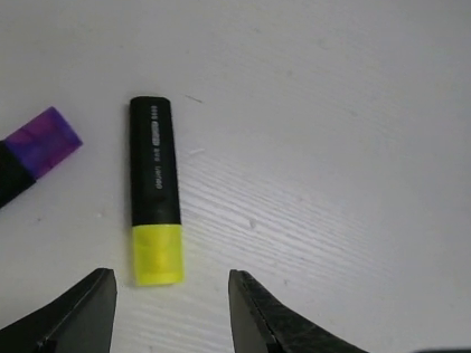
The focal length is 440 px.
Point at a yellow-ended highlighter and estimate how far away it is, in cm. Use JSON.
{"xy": [153, 162], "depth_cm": 23.7}
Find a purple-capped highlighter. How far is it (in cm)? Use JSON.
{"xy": [7, 169], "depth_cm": 21.8}
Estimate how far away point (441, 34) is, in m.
0.314
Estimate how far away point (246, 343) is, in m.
0.104
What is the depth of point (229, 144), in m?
0.264
